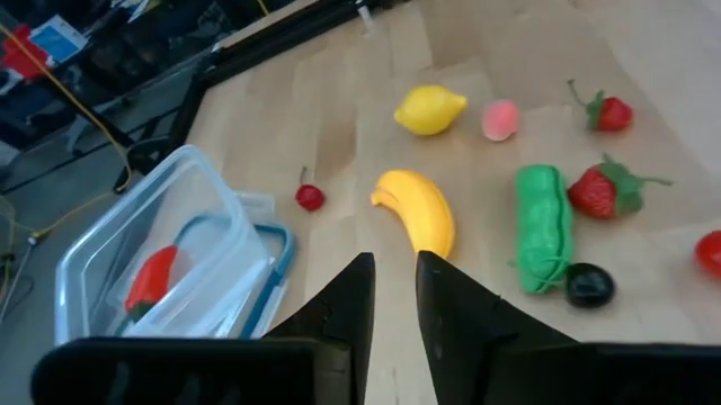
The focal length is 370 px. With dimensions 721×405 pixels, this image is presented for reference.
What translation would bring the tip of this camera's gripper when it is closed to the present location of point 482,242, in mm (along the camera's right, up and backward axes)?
(73, -6, -146)

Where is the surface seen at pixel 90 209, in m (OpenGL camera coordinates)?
(-1.955, -0.025, -2.585)

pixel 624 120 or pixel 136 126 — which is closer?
pixel 624 120

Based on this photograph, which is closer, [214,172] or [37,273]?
[214,172]

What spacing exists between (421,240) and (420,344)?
2.67 inches

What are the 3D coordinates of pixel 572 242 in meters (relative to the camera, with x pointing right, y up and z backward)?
(0.131, -0.023, -0.228)

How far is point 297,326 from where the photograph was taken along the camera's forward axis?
0.207ft

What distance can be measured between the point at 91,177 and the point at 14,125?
53.64 inches

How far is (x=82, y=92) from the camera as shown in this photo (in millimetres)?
3131

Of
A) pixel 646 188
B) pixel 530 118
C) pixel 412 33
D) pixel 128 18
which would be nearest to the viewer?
pixel 646 188

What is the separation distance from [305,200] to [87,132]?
414.6cm

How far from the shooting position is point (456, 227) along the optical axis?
27.0 centimetres

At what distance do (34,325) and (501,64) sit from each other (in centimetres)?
278.2

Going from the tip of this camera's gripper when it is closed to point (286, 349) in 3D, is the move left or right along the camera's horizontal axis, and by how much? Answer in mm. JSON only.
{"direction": "left", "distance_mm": 18}

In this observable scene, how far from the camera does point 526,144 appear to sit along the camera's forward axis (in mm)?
285

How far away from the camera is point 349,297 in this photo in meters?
0.07

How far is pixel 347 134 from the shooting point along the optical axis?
38.9 centimetres

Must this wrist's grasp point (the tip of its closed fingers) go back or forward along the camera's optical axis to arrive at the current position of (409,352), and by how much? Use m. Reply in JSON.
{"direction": "forward", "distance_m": 0.123}

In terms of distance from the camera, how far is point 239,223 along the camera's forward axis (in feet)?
0.84

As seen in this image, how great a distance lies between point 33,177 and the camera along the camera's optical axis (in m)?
3.53

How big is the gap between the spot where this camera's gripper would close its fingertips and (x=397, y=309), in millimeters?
154

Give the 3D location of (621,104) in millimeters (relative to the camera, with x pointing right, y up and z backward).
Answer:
(178, 71, -250)

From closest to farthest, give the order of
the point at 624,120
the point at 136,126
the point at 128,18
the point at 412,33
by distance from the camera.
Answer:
the point at 624,120 < the point at 412,33 < the point at 128,18 < the point at 136,126

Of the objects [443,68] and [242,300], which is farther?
[443,68]

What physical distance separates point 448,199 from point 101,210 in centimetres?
289.6

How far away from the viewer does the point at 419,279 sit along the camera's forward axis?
0.313 feet

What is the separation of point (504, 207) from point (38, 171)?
4.64m
